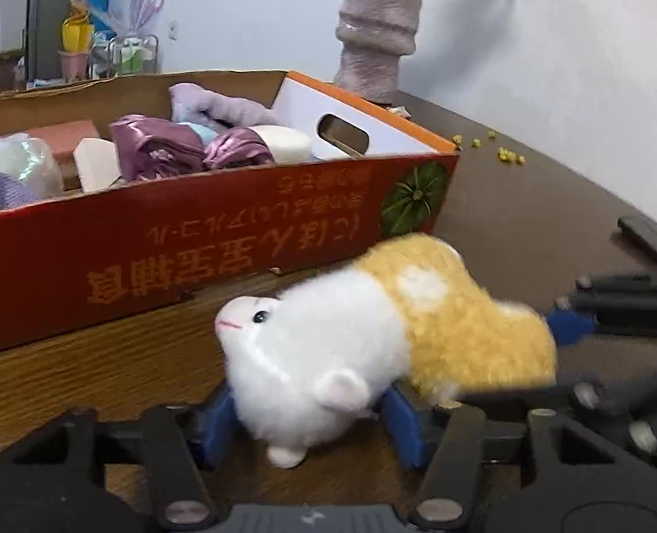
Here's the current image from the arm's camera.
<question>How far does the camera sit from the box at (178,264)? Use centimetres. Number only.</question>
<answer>19.1</answer>
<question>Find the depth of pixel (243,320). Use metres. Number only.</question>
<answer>0.146</answer>
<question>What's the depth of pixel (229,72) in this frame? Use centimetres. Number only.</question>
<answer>37.3</answer>
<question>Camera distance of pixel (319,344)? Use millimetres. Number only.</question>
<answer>139</answer>
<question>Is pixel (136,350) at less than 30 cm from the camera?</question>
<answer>Yes</answer>
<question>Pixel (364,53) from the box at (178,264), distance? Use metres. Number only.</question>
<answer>0.576</answer>
